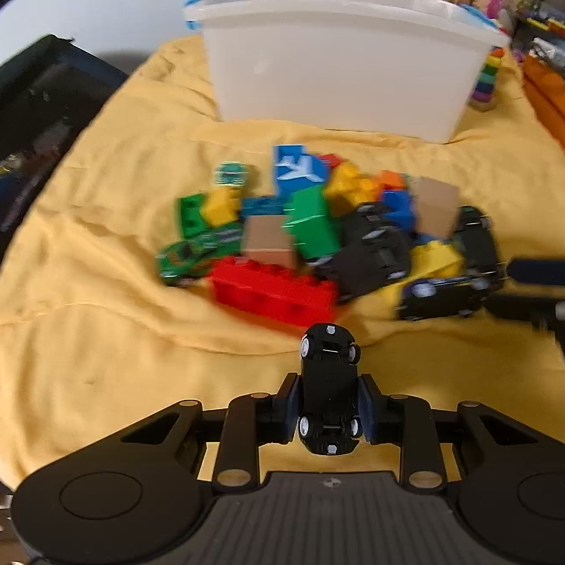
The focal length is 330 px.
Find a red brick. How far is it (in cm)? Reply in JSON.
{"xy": [272, 291], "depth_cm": 17.1}
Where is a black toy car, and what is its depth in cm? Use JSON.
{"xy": [329, 391], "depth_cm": 13.3}
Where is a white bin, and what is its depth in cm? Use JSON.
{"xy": [341, 73], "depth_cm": 21.5}
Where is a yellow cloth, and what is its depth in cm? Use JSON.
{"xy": [90, 347], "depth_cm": 15.7}
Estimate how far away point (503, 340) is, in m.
0.185
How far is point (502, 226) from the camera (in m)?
0.232
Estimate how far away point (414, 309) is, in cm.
17.3
